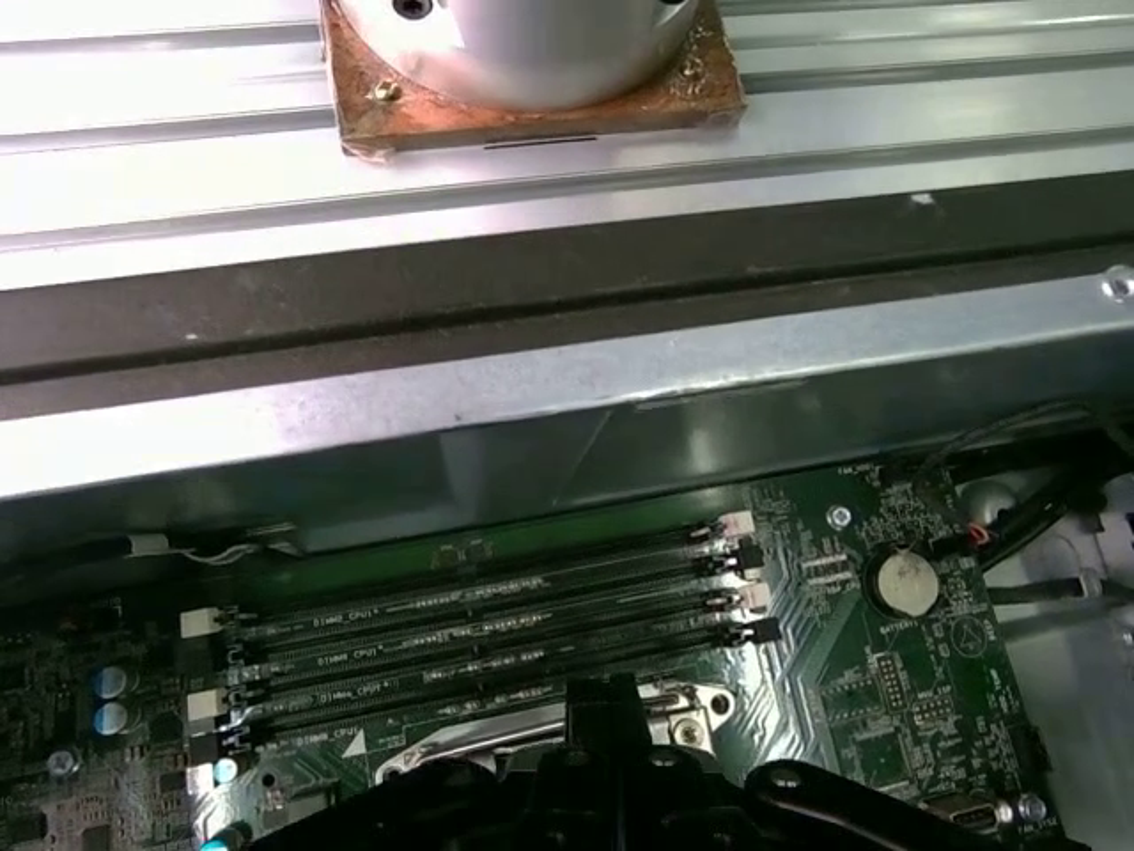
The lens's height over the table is 9.0 inches.
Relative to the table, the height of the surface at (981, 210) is 6.6 inches.
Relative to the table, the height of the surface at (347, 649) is 0.7 inches.
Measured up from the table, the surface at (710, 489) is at 1.0 inches.
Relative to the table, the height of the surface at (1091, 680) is 0.0 inches.
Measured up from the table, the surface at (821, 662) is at 0.6 inches.
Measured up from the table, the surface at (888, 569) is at 0.9 inches.
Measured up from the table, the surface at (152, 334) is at 6.6 inches.
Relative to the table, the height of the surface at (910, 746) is 0.6 inches.
